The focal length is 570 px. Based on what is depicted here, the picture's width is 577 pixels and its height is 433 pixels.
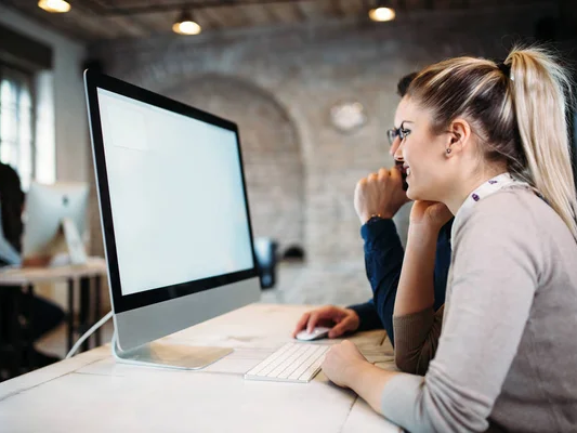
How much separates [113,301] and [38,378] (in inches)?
8.0

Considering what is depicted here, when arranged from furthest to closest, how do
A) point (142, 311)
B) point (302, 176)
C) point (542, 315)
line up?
point (302, 176) > point (142, 311) > point (542, 315)

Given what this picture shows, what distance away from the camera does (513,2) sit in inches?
200

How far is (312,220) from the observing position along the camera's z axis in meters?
5.57

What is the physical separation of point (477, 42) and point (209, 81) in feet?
8.77

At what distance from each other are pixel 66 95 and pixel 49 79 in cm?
28

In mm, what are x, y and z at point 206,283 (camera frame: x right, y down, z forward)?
(-172, 139, 1181)

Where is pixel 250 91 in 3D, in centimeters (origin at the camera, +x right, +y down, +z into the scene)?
(-39, -129, 585)

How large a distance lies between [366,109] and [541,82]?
4.64 meters

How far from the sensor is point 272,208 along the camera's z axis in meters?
5.85

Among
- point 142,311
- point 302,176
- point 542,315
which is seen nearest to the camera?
point 542,315

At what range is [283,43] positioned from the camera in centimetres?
558

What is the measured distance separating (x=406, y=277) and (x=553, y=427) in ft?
1.08

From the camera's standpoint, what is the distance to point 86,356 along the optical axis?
1.10 metres

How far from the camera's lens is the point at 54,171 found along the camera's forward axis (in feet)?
18.6

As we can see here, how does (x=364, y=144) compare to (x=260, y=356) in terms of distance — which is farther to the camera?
(x=364, y=144)

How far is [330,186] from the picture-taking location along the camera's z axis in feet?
18.2

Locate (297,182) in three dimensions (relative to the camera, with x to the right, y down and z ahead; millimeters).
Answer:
(88, -350, 5831)

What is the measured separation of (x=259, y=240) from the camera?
203 inches

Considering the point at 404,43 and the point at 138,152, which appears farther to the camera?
the point at 404,43

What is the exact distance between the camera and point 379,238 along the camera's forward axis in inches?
47.4

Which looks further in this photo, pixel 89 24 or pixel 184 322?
pixel 89 24

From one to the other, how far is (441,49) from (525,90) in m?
4.75
